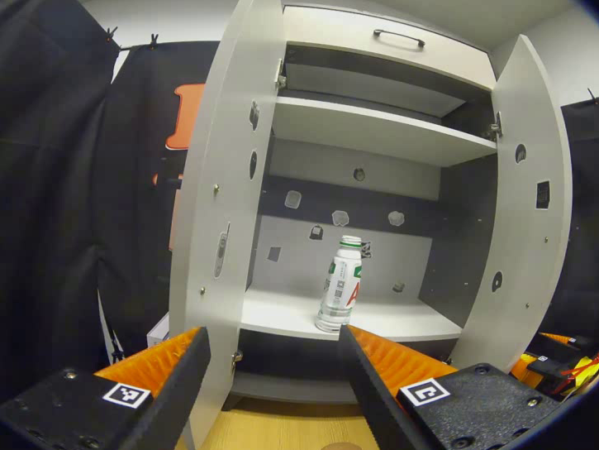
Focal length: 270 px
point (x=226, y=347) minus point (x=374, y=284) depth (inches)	-15.0
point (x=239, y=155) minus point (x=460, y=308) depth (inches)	-9.4
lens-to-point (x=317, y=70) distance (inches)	21.0
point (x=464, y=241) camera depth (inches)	21.1
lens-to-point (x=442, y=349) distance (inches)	19.1
